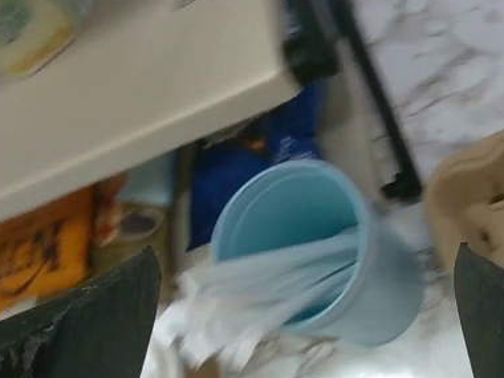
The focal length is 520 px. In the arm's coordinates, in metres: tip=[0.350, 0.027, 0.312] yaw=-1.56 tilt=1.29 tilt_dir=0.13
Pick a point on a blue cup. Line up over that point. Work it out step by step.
Blue cup: pixel (300, 202)
Spot straight below the gripper: (467, 355)
Offset right in the picture ≈ -0.090 m
Offset up in the picture ≈ 0.100 m
Picture right, in the arm's axes = (cos(yaw), sin(yaw)) = (cos(-1.56), sin(-1.56)) = (0.011, -1.000)
Picture up, in the arm's axes = (-sin(yaw), cos(yaw)) = (1.000, 0.011)
Move = offset right * picture right + offset up * picture up = -0.090 * (0.011, -1.000) + 0.100 * (1.000, 0.011) = (0.099, 0.091) m
New position = tip + move = (0.350, 0.027) + (0.099, 0.091) = (0.449, 0.118) m
Distance to move = sqrt(0.099^2 + 0.091^2) = 0.134 m
Lined up already (within 0.02 m)? 0.134 >= 0.02, so no
